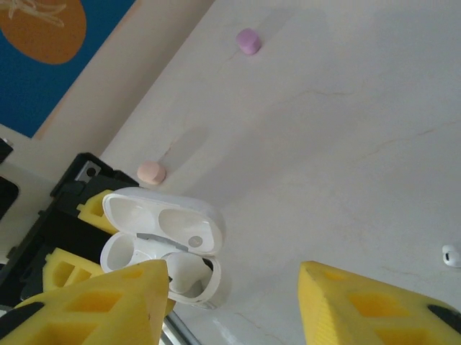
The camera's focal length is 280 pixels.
Output the position of the white bud minus the position of the fingertips, along camera axes x right, y down, z forward, in millimeters.
Answer: (231, 53, 198)
